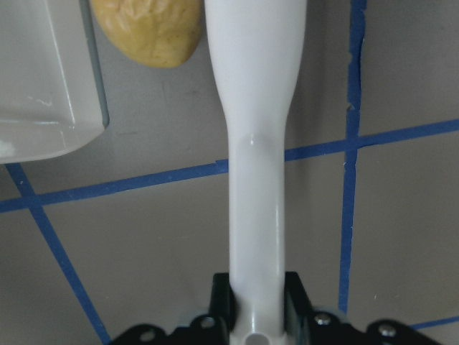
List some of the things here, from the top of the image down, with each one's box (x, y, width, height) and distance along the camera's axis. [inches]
1. yellow potato: [91, 0, 111, 68], 6.0 in
2. white tray: [0, 0, 108, 163], 8.1 in

